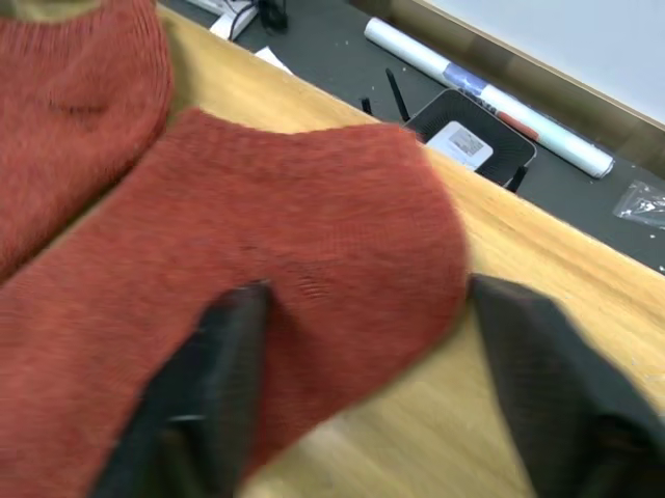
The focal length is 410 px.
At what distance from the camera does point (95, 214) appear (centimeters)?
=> 10.9 centimeters.
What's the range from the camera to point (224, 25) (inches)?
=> 40.1 inches.
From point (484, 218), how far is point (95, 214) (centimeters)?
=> 10.5 centimeters.
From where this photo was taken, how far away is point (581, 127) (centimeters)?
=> 85.8 centimeters.
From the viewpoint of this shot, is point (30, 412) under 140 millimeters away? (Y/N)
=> Y.
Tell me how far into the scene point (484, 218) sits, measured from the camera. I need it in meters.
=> 0.107 meters.
